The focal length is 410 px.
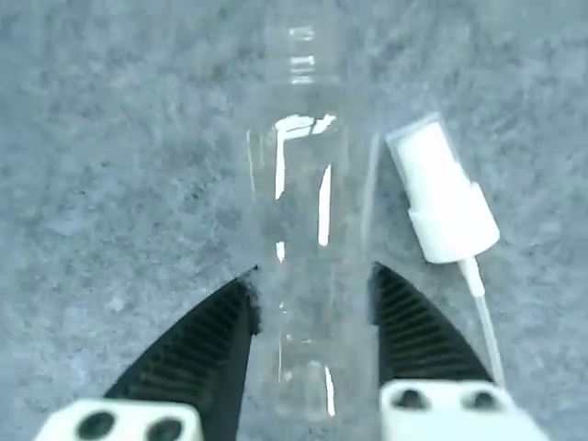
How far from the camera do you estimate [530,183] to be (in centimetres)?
13.1

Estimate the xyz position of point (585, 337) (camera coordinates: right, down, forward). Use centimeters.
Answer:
(10.2, 4.2, 14.5)

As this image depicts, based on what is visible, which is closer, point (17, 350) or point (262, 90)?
point (262, 90)

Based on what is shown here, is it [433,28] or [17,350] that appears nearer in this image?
[433,28]

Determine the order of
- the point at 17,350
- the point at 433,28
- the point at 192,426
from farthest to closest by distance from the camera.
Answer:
the point at 17,350, the point at 433,28, the point at 192,426

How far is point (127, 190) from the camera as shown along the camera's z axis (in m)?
0.141

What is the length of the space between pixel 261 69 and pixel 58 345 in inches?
5.12

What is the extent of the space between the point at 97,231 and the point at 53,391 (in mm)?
75

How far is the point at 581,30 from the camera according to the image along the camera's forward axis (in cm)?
11.7

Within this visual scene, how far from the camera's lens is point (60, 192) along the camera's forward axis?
14.3cm

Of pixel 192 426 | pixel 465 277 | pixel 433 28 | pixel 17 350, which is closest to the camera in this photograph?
pixel 192 426

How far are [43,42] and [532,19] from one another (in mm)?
145

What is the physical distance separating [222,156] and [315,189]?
0.032m

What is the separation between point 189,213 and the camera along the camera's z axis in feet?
0.465

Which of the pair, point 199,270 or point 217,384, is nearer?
point 217,384

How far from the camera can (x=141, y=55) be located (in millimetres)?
127

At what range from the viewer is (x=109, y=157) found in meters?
0.138

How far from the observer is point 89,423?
0.240 feet

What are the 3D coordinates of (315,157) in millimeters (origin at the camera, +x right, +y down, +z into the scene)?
(7, -19, 130)

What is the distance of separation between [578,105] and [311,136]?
79 mm

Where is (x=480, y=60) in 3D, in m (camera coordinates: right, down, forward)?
(0.054, -0.046, 0.121)

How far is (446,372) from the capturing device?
86 millimetres

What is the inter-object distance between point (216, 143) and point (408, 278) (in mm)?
79
